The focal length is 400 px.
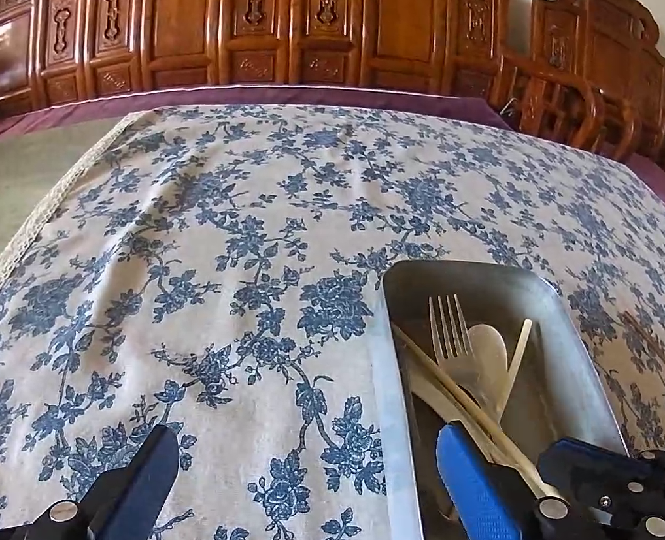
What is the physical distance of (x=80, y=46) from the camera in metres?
1.047

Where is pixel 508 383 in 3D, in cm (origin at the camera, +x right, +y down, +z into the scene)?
(10.7, 6.5, 21.9)

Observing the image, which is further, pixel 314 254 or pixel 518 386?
pixel 314 254

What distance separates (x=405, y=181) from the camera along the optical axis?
444 mm

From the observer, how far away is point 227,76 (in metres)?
1.162

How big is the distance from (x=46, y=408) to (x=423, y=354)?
240 millimetres

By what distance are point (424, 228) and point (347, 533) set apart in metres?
0.274

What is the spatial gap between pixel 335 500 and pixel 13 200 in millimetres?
506

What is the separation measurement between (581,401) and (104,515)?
0.238m

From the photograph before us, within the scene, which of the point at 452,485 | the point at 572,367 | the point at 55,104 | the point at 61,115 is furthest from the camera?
the point at 55,104

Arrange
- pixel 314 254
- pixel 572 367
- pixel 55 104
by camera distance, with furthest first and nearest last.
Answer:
pixel 55 104, pixel 314 254, pixel 572 367

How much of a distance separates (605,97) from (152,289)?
3.482 ft

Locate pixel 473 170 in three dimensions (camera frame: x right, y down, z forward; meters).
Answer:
(0.184, -0.134, 0.495)

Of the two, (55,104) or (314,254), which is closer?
(314,254)

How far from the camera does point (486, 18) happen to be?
108.3 cm

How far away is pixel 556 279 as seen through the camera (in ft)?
1.107

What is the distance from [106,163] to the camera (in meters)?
0.443

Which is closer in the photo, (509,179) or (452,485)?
(452,485)

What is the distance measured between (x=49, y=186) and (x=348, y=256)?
38.9 cm

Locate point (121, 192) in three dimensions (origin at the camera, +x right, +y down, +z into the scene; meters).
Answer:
(-0.228, -0.091, 0.393)

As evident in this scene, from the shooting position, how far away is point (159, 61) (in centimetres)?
111.4

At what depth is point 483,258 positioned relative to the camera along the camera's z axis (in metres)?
0.346

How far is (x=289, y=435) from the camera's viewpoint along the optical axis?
20.4 centimetres
